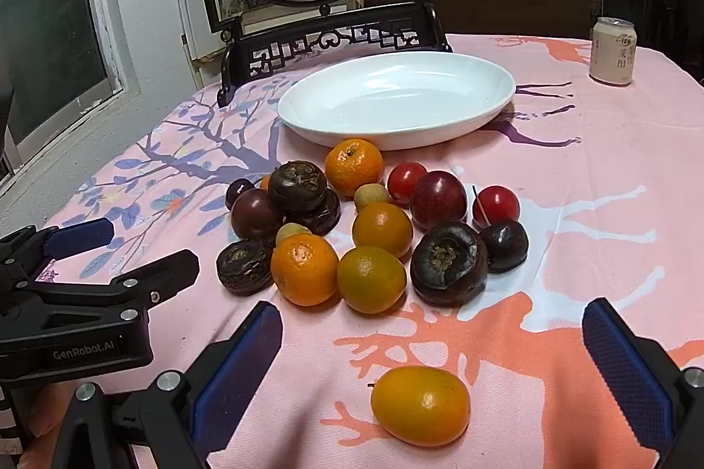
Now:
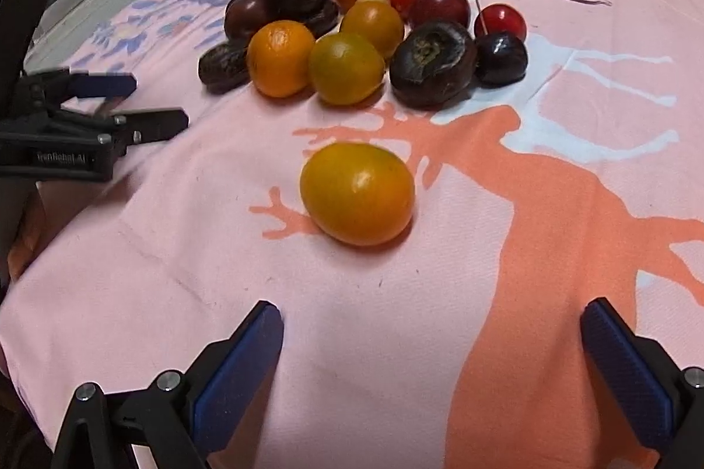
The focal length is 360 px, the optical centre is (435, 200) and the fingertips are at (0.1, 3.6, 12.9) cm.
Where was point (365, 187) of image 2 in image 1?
[432, 406]
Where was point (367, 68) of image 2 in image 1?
[395, 282]
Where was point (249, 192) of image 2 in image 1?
[315, 407]
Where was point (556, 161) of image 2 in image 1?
[568, 330]
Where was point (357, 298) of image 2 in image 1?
out of view
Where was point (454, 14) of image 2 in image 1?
[453, 203]
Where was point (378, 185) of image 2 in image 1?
[442, 402]
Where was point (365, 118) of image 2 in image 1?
[398, 323]
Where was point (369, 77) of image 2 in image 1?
[397, 288]
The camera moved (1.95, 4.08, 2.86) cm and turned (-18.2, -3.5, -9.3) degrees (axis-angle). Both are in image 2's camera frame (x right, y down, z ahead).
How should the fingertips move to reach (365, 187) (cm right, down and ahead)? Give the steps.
Match in image 1: (432, 406)
Lens distortion: too large to triangulate
Estimated depth ≈ 10.9 cm
Right of the camera = (x − centre x) × depth / focal length = (365 − 435) × 10.9 / 360 = -2.1 cm
Down from the camera = (y − centre y) × depth / focal length = (187 − 200) × 10.9 / 360 = -0.4 cm
Offset = (right, down, depth) − fingertips = (-2.1, -0.4, 10.9) − (0.1, 3.6, 12.9) = (-2.2, -4.0, -2.0) cm
Between the fingers? no
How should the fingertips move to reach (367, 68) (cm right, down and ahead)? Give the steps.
Match in image 1: (395, 282)
Lens distortion: too large to triangulate
Estimated depth ≈ 15.5 cm
Right of the camera ≈ -3.1 cm
Down from the camera ≈ -6.1 cm
Offset = (right, down, depth) − fingertips = (-3.1, -6.1, 15.5) − (0.1, 3.6, 12.9) = (-3.2, -9.7, 2.6) cm
Between the fingers? no
